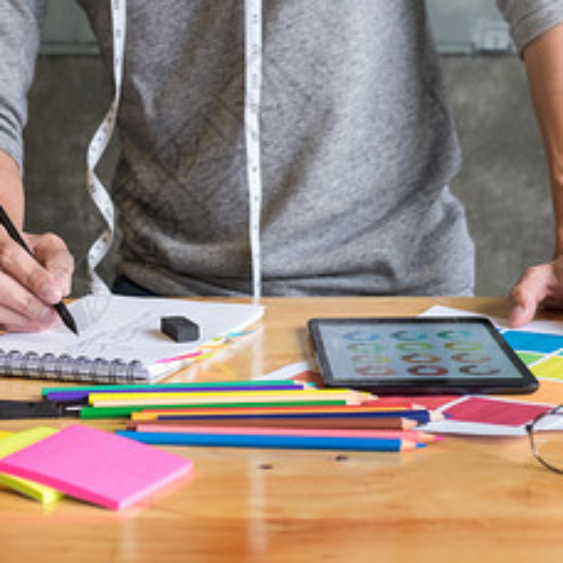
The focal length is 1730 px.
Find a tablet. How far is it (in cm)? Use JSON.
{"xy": [418, 356], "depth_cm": 109.9}
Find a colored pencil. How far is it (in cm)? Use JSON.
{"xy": [287, 433], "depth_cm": 95.6}
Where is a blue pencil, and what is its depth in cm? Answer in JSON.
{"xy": [272, 440], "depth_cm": 95.5}
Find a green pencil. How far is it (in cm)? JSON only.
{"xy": [151, 406], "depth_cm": 100.1}
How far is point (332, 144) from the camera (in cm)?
151.6
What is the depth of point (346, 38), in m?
1.520
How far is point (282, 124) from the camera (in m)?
1.529
